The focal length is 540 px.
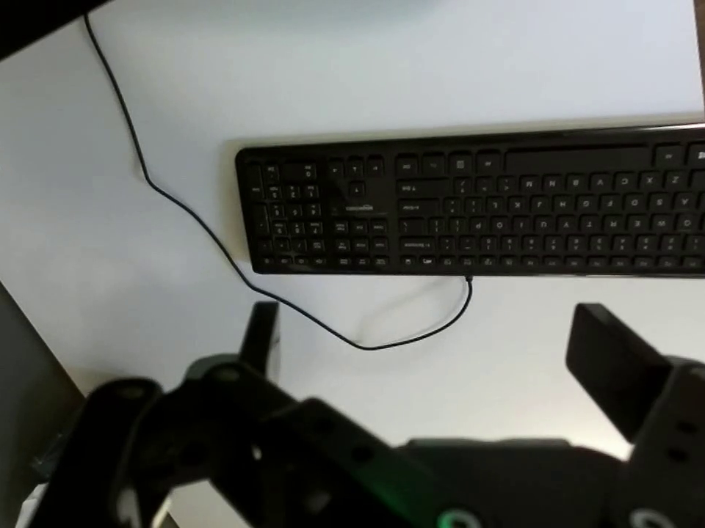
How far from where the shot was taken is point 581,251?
0.50m

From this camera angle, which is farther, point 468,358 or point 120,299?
point 120,299

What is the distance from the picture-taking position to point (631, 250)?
49.0 cm

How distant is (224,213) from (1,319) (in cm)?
36.0

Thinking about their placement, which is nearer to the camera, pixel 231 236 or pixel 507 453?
pixel 507 453

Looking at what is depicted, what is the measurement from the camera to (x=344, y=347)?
63.2 cm

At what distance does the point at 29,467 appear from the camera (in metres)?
0.67

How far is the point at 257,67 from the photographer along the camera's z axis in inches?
19.37

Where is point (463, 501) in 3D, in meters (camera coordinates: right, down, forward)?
(0.015, 0.032, 0.074)

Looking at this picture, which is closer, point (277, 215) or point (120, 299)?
point (277, 215)

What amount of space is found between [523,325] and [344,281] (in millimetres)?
193

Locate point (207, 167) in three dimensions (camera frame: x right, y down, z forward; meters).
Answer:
(-0.151, -0.100, 0.550)

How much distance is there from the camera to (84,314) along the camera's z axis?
690 millimetres

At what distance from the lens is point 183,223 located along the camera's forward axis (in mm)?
589

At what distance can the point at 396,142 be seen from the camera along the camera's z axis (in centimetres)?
49.1

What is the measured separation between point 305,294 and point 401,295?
108mm

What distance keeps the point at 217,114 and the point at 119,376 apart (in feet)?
1.39

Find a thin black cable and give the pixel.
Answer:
[368, 348]
